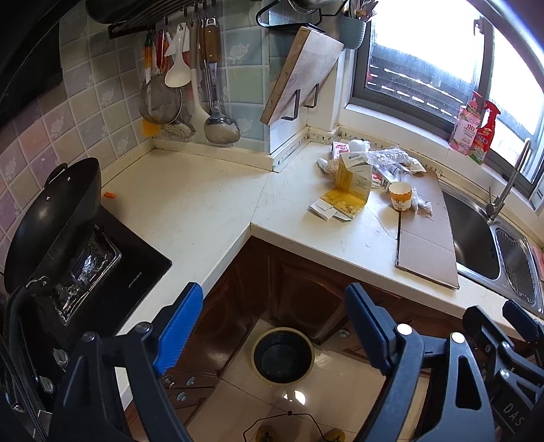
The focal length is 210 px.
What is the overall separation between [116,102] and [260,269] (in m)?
0.721

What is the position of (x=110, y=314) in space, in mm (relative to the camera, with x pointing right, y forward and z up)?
(-282, 268, -149)

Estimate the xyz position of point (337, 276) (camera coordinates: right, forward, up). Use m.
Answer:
(0.138, 0.411, -0.095)

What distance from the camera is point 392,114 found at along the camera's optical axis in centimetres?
64.3

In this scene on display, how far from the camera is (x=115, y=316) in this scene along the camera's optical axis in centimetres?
26.7

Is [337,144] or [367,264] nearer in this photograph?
[367,264]

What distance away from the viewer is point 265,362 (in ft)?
2.782

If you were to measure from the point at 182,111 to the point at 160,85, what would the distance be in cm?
10.9

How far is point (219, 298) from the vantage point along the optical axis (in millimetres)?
464

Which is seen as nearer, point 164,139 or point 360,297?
point 360,297

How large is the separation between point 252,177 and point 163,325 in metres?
0.478

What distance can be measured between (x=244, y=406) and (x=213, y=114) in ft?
3.710

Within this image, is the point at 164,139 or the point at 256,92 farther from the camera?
the point at 164,139

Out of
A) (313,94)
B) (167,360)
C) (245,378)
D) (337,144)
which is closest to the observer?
(167,360)

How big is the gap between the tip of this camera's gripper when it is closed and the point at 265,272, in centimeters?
44.4

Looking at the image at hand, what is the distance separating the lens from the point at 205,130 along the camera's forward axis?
1.615 ft

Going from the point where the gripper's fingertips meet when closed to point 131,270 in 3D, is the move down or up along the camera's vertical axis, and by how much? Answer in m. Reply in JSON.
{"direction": "down", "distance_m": 0.043}

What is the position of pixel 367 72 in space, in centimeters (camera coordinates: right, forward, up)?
(39.7, 61.3, 64.5)

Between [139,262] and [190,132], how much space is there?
1.336 feet

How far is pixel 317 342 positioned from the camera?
796 millimetres

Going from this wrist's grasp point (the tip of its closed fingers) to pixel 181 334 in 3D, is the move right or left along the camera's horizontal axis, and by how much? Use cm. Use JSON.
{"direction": "left", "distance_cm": 4.0}

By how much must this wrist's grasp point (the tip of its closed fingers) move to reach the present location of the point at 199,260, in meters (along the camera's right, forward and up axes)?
(-0.128, 0.229, -0.020)

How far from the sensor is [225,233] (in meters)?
0.400

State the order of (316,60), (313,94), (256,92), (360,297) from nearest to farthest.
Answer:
(360,297) → (316,60) → (256,92) → (313,94)

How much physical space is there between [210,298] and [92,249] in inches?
11.87

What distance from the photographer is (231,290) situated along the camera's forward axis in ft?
1.705

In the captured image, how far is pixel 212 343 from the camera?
0.532 metres
